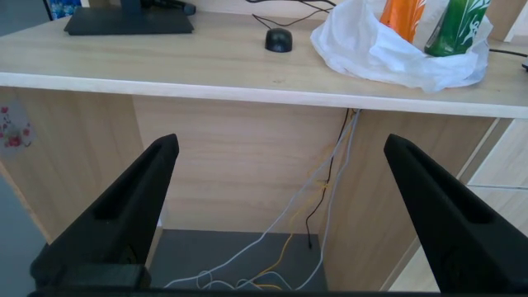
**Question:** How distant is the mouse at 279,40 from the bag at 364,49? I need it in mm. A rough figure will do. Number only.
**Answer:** 178

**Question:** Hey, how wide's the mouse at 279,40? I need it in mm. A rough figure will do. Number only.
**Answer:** 49

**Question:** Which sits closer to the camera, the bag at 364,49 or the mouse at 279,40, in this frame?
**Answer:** bag

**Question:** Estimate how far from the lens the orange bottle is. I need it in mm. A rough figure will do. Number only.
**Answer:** 444

